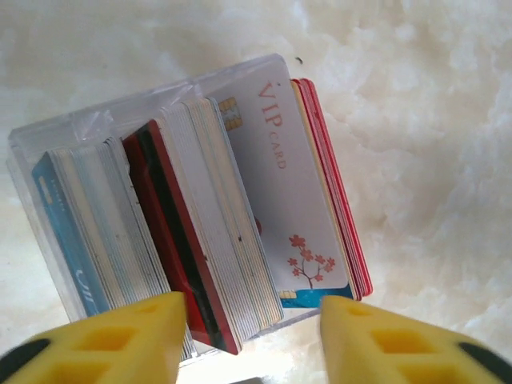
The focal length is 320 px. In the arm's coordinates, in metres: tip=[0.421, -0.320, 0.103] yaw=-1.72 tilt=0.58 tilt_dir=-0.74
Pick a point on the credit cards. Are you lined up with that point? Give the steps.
Credit cards: pixel (272, 184)
Going straight down, the gripper lands at: (239, 296)
Error right in the picture ≈ 0.014 m
Error up in the picture ≈ 0.039 m
Picture right, in the arm's axes = (cos(yaw), sin(yaw)) = (cos(-1.72), sin(-1.72)) = (-0.149, -0.989)
Picture up, in the arm's axes = (-sin(yaw), cos(yaw)) = (0.989, -0.149)
Move = error right * picture right + error up * picture up = 0.014 * (-0.149, -0.989) + 0.039 * (0.989, -0.149) = (0.036, -0.020) m
Target = tip + move = (0.421, -0.320) + (0.036, -0.020) = (0.457, -0.340) m
Length of the move = sqrt(0.036^2 + (-0.020)^2) = 0.041 m
Lined up (within 0.02 m)? 0.041 >= 0.02, so no
